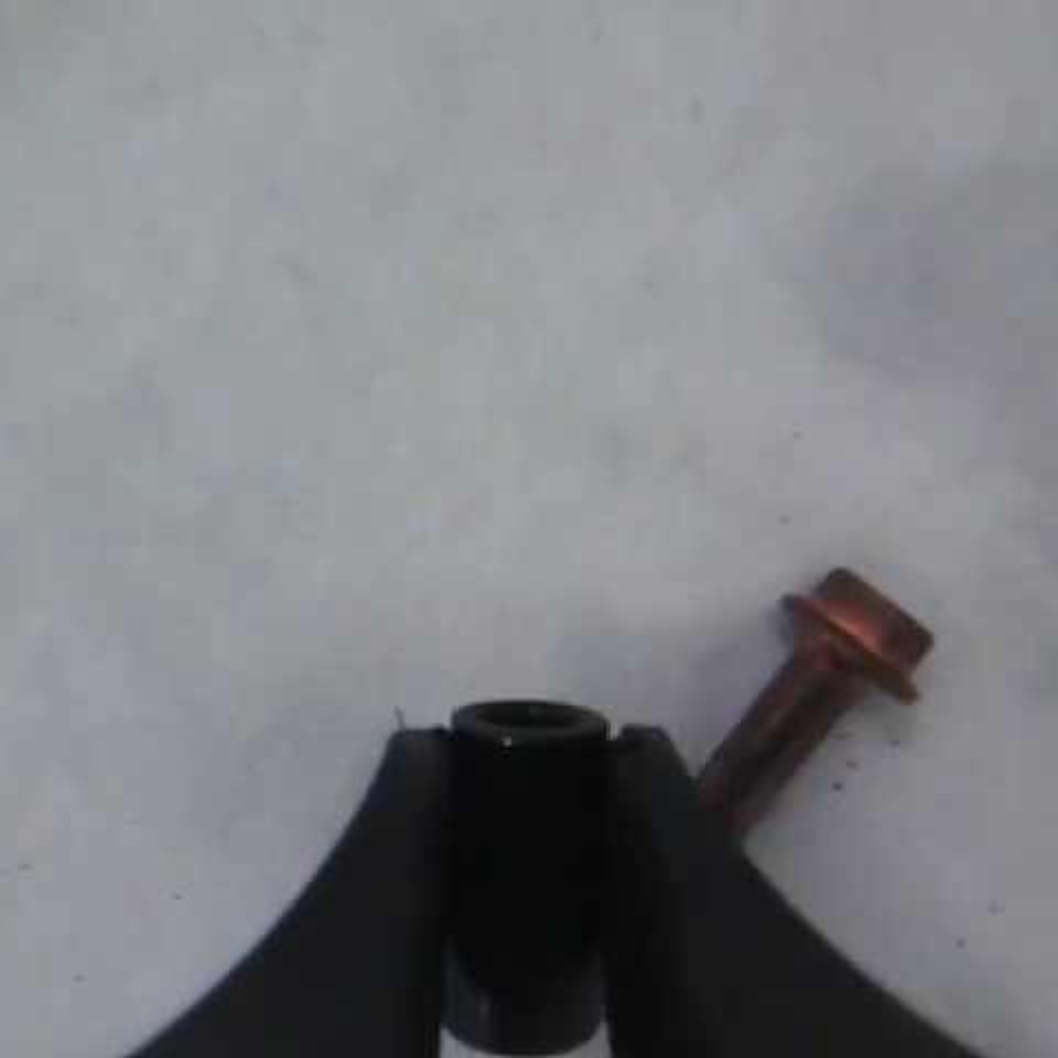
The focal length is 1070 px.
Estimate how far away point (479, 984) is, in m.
0.102
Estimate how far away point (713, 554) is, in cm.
15.8
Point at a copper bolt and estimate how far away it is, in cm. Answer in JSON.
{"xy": [827, 675], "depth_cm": 14.8}
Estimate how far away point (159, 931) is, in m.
0.165
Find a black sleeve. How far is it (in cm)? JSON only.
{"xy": [530, 880], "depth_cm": 10.0}
